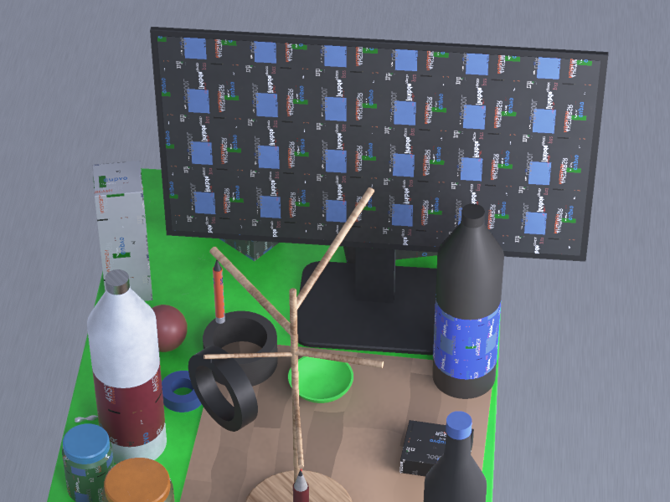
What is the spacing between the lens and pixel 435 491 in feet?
8.320

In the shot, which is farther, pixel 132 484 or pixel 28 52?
pixel 28 52

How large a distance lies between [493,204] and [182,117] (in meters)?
0.438

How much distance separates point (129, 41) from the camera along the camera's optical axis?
4.650 m

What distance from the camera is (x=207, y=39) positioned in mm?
2722

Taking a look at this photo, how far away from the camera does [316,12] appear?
472.4cm

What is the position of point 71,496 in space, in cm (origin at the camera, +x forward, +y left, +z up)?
(277.5, 34.6, -32.3)

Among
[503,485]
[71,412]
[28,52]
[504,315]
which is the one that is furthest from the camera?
[28,52]

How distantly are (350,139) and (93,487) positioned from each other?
1.872ft

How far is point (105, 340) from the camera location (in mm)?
2667

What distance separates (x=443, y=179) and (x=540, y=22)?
6.289ft

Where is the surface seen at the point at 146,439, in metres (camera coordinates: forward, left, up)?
(2.798, 0.249, -0.250)

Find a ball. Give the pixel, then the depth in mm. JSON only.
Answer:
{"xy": [169, 327], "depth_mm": 2935}

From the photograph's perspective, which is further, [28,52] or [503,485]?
[28,52]

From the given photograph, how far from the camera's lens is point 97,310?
267.2cm

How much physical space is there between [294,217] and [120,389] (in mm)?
374

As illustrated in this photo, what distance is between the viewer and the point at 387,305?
303.1 cm

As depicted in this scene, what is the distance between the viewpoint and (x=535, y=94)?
8.967 ft
